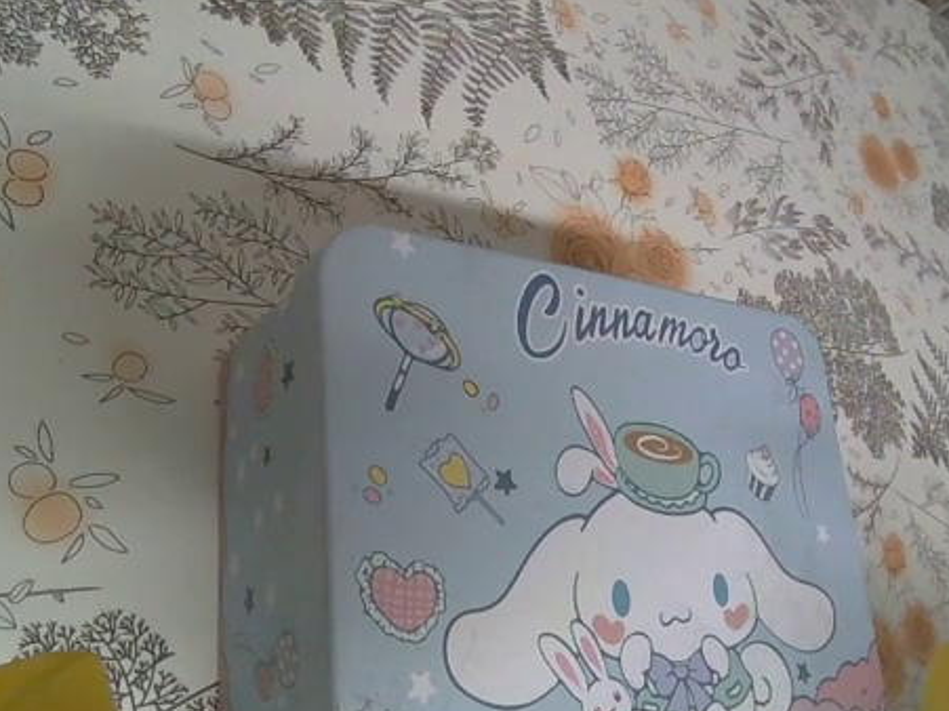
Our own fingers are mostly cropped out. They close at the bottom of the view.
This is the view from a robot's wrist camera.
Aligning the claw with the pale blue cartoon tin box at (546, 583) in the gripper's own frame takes 0.7 cm to the right and 4.5 cm down.
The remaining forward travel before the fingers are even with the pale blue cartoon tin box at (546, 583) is 7.2 cm.
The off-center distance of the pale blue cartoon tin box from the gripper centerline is 0.7 cm to the right.
